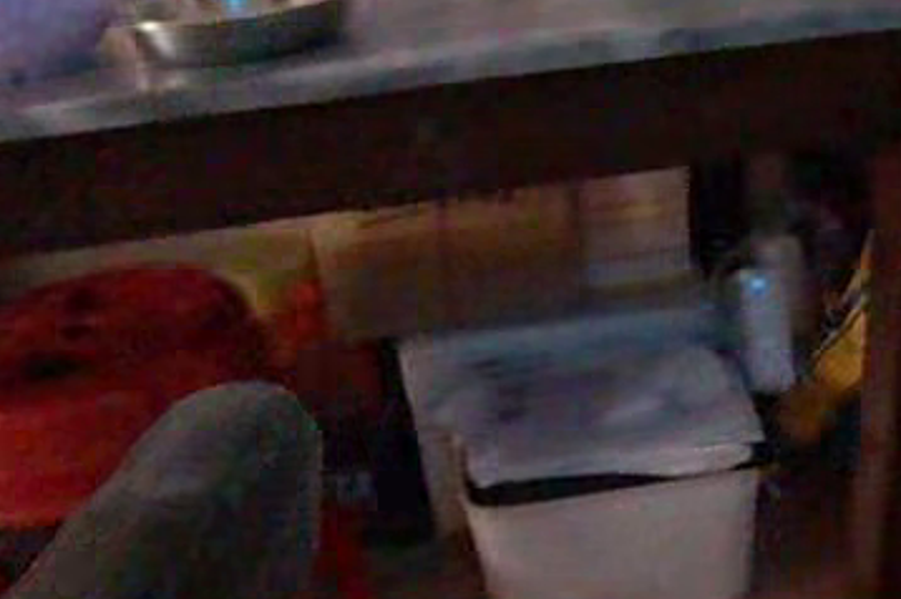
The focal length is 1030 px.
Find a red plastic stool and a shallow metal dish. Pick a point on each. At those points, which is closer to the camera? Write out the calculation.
Red plastic stool: at (28, 401), depth ≈ 84.7 cm
Shallow metal dish: at (313, 11), depth ≈ 63.0 cm
Compare the depths: 63.0 < 84.7
Closer: shallow metal dish
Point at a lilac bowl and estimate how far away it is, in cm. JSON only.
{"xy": [16, 13], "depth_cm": 61.3}
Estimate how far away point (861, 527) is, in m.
0.921
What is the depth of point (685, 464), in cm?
106.9
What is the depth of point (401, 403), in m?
1.295
